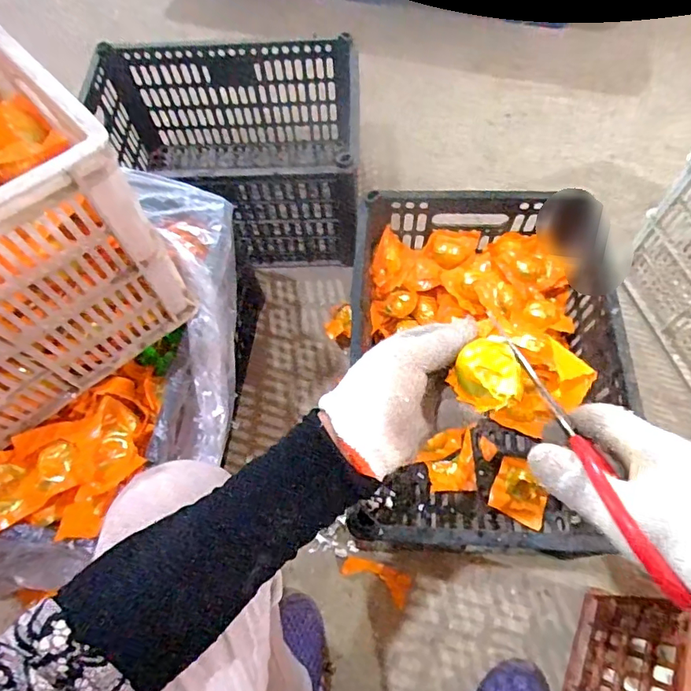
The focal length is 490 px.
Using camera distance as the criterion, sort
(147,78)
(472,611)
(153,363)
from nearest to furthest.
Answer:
(153,363), (472,611), (147,78)

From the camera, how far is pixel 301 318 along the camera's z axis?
85.1cm

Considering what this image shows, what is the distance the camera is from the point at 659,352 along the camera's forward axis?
2.585 feet

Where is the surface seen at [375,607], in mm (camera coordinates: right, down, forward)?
(39, 348, 651)

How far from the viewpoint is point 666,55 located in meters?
1.051

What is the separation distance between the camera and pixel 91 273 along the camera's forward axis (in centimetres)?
45.5

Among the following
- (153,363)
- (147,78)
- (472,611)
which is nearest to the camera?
(153,363)

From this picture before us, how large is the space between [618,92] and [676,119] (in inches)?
5.09

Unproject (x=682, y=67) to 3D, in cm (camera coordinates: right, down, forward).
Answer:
(72.0, -59.4, 104.5)

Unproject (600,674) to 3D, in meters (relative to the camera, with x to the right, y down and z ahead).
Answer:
(0.291, 0.374, 0.558)

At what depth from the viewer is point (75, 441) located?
51.0 centimetres

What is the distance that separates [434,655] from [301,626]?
17.6cm

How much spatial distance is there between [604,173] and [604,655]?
0.815 m

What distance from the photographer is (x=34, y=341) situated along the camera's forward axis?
461 millimetres

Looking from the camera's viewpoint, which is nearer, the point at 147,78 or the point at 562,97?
the point at 147,78

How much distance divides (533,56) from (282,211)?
27.83 inches

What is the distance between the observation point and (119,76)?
83.7 centimetres

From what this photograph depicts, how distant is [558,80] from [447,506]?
0.897 metres

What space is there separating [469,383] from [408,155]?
797mm

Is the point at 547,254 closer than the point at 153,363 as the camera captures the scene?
No

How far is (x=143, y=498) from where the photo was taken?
352 millimetres

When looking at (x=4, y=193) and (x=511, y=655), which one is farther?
(x=511, y=655)

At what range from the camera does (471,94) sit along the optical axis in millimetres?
1047
